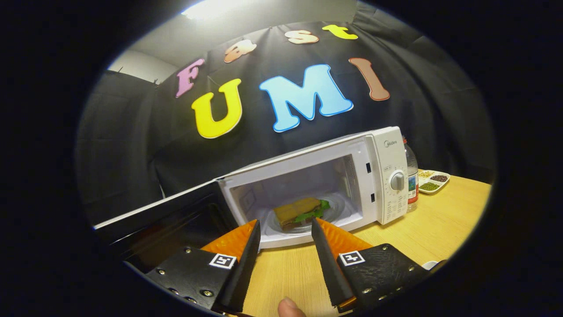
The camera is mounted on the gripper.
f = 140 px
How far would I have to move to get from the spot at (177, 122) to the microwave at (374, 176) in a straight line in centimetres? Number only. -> 93.8
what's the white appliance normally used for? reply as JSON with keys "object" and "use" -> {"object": "microwave", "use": "heating or cooking food"}
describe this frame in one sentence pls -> A gripper with orange fingertips faces an open white microwave with a sandwich on a plate inside, on a light wood table in front of a black curtain with colorful letters.
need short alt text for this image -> Gripper reaching toward sandwich in open microwave
